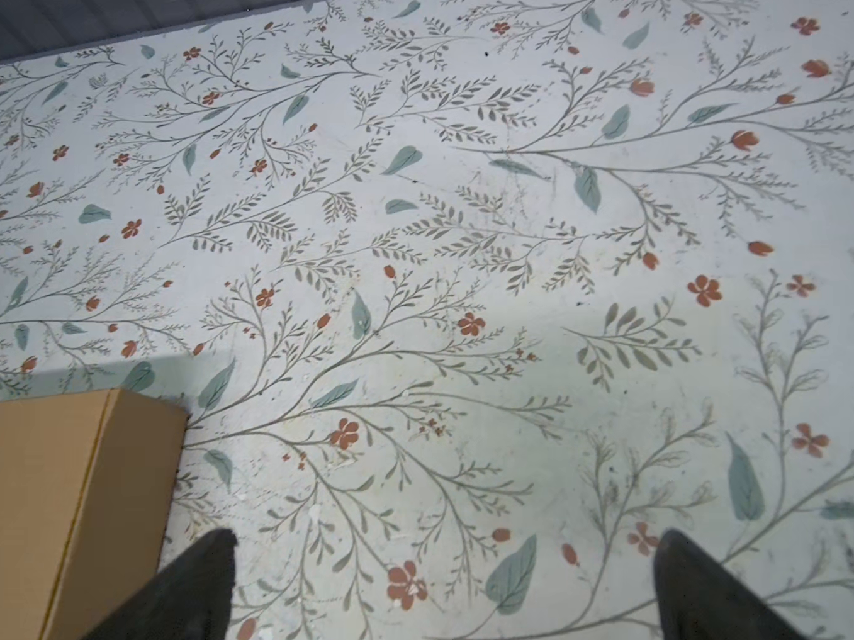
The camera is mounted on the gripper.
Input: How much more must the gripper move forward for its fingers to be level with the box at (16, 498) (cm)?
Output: 7.6
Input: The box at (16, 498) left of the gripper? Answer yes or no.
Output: yes
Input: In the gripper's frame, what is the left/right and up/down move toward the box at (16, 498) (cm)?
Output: left: 20.3, then down: 7.2
